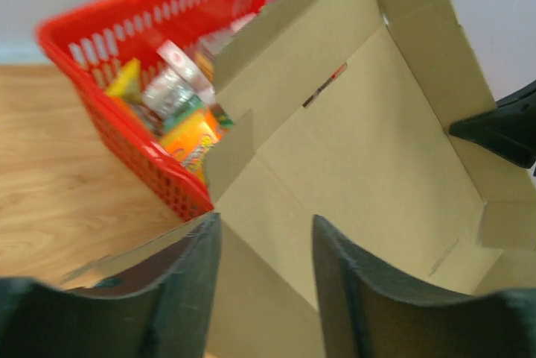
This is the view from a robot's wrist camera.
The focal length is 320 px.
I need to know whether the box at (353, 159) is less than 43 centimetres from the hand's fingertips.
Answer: yes
